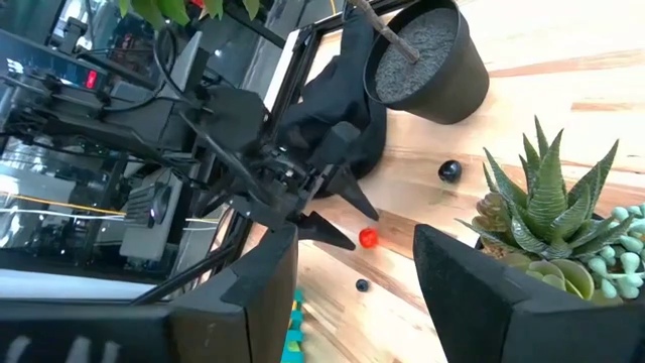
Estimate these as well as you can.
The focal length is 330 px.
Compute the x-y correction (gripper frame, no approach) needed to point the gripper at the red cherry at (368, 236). The alignment correction needed for the red cherry at (368, 236) in the end effector's frame is 38mm right and 152mm down.
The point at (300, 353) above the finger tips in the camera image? No.
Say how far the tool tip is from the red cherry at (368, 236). Distance from the claw tips to the red cherry at (368, 236) is estimated at 307mm.
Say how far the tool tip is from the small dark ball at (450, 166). Distance from the claw tips to the small dark ball at (450, 166) is estimated at 270mm.
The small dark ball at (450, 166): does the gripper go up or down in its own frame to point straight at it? For pointing at the small dark ball at (450, 166), the required vertical shift in the gripper's own frame is down.
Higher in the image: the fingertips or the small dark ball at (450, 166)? The small dark ball at (450, 166) is higher in the image.
